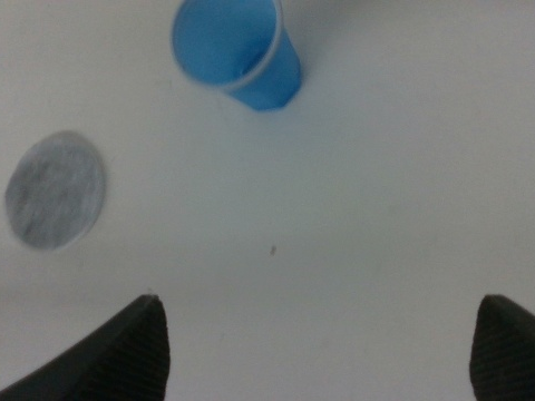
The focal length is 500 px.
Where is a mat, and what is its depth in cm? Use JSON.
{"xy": [57, 189], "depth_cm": 41.2}
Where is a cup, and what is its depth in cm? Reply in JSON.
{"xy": [235, 50], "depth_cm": 34.3}
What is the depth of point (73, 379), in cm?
8.0
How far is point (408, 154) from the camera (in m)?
0.33
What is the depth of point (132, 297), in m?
0.37
